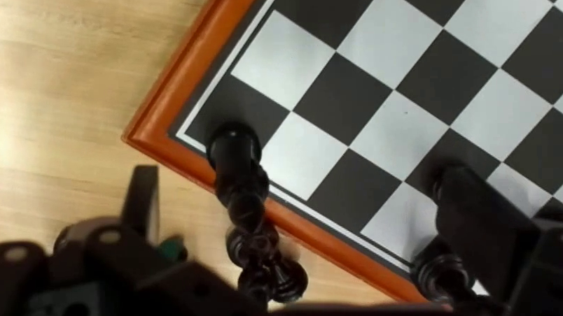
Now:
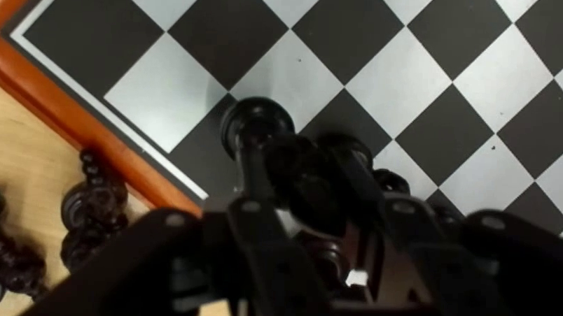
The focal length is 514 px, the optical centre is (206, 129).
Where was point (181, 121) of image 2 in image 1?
[313, 176]
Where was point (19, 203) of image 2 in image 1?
[193, 247]
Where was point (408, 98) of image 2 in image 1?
[511, 126]
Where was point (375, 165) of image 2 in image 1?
[488, 186]
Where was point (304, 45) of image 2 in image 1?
[408, 100]
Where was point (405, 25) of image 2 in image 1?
[499, 67]
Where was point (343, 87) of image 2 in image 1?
[448, 127]
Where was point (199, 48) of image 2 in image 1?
[320, 118]
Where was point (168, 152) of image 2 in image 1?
[305, 200]
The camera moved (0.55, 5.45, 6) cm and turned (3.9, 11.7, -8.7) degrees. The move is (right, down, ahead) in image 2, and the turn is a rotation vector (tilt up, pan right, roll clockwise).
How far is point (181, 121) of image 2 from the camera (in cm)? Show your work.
Match in image 1: (313, 176)
Lens distortion: small
Corrected for the turn = (313, 176) rotated by (-3.9, -11.7, 8.7) degrees = (197, 218)
Disparity in y = 218 - 121 = 97 px
Pixels from centre = 218 - 129 = 89 px
Depth = (focal length * move down - pixels from centre * move ahead) / disparity = (514 * 5.45 - 89 * 6) / 97 = (2801.3 - 534) / 97 = 2267.3 / 97 = 23.4 cm
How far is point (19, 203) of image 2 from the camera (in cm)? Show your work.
Match in image 1: (193, 247)
Lens distortion: small
Corrected for the turn = (193, 247) rotated by (-3.9, -11.7, 8.7) degrees = (63, 277)
Disparity in y = 277 - 203 = 74 px
Pixels from centre = 277 - 129 = 148 px
Depth = (focal length * move down - pixels from centre * move ahead) / disparity = (514 * 5.45 - 148 * 6) / 74 = (2801.3 - 888) / 74 = 1913.3 / 74 = 25.9 cm
